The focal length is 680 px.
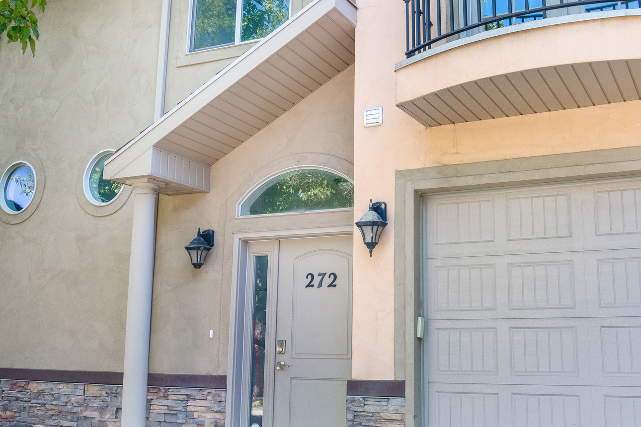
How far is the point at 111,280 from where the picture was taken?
7.44 meters

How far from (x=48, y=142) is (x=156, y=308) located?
8.77 ft

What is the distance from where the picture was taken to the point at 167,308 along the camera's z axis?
23.1ft

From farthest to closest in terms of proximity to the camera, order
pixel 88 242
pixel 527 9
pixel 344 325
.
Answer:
pixel 88 242 → pixel 344 325 → pixel 527 9

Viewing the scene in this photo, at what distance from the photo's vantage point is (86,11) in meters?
8.40

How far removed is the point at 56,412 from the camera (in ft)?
24.7

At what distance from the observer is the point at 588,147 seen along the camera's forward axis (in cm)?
465

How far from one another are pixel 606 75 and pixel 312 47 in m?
2.66

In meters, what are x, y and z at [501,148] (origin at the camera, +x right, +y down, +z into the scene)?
(1.34, -0.48, 4.95)

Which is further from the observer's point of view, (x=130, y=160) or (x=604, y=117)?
(x=130, y=160)

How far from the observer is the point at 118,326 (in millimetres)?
7310

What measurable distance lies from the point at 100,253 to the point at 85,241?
0.28 metres

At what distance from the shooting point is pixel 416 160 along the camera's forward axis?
206 inches

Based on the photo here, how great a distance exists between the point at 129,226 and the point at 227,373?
203 centimetres

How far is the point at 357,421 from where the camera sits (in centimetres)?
507

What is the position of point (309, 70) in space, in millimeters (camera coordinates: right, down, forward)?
(-95, -1331, 6314)

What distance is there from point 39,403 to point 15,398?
36 centimetres

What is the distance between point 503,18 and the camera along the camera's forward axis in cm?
436

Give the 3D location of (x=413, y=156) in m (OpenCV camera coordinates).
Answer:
(0.72, -0.45, 5.25)

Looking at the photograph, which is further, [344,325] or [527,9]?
[344,325]

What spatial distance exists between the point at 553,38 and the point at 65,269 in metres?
5.86

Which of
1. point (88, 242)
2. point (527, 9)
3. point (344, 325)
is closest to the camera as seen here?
point (527, 9)

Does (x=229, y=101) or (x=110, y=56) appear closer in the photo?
(x=229, y=101)
